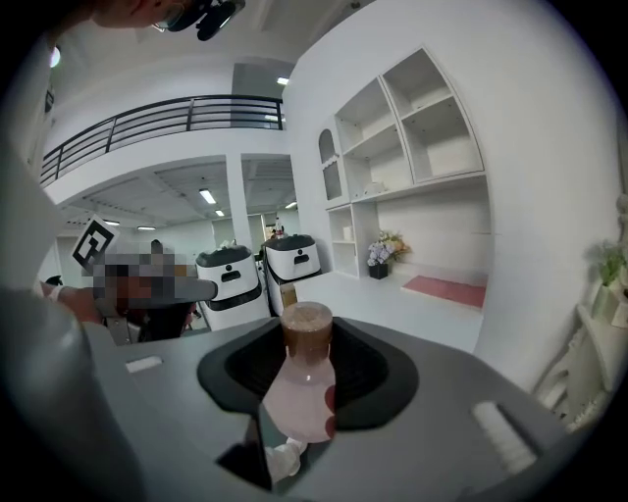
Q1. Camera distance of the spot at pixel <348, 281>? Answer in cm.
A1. 99.2cm

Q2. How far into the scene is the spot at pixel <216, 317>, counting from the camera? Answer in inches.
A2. 45.4in

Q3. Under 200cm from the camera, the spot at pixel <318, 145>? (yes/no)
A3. yes

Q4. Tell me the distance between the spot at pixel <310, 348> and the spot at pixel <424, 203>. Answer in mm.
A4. 977mm

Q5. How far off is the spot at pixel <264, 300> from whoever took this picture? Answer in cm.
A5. 146.1cm

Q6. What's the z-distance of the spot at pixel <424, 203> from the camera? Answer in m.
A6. 0.734m

